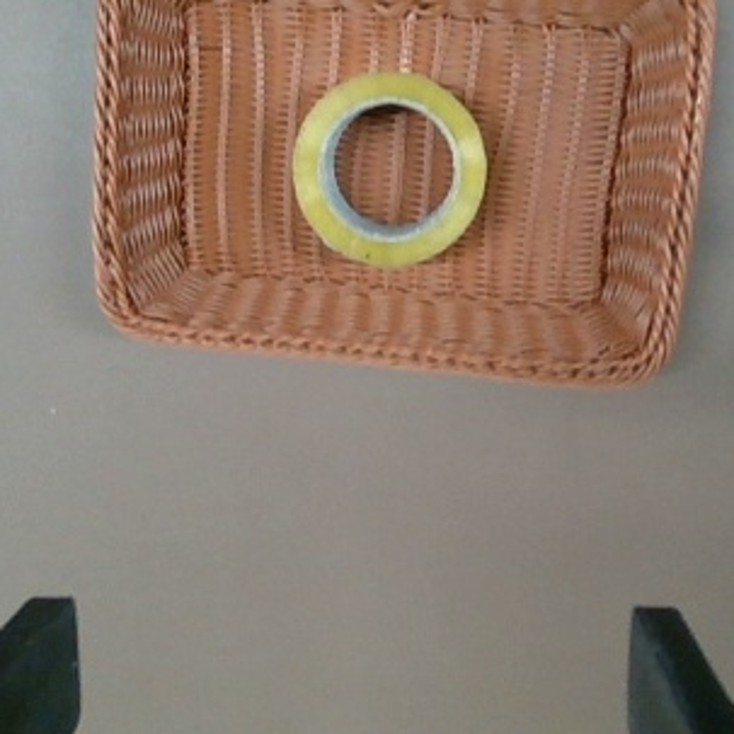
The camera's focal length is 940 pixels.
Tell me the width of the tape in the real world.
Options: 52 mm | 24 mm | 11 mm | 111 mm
111 mm
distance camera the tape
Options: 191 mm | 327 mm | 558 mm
558 mm
